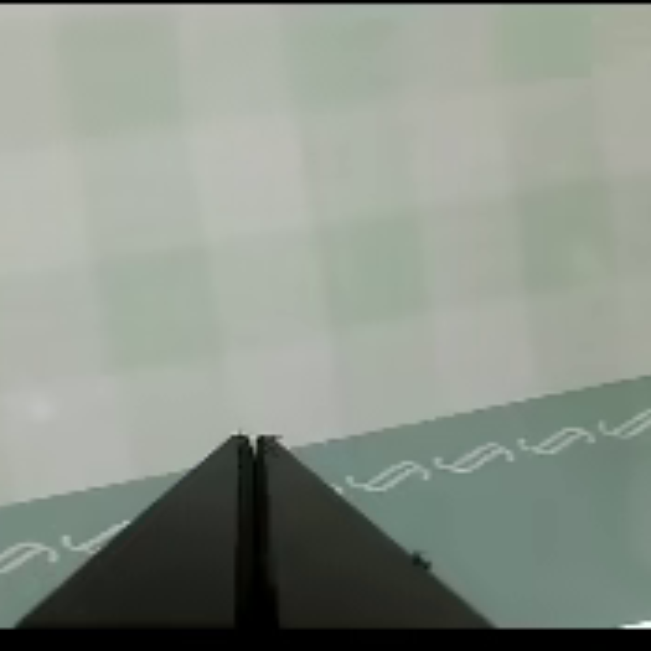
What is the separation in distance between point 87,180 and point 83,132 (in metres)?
0.02

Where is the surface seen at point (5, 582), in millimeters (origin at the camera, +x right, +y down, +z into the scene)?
(-110, 88, 300)

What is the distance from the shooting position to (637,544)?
372mm

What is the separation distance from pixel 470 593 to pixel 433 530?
3.1cm

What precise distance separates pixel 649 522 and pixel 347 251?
171mm

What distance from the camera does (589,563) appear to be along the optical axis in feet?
1.20

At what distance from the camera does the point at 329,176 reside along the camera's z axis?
318 mm

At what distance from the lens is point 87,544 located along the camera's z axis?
0.31 metres

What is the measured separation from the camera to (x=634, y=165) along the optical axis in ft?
1.16

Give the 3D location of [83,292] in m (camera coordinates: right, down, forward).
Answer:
(-0.081, -0.011, 0.297)

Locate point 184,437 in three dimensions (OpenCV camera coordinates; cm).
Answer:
(-5.0, 3.9, 31.3)

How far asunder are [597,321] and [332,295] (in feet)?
0.35

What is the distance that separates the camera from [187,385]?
0.31m

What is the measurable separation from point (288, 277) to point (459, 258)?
0.07m

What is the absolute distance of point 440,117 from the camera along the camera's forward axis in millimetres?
328

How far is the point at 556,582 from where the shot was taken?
36.2 cm

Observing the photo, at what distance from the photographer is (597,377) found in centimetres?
35.8

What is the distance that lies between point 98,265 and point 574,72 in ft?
0.62
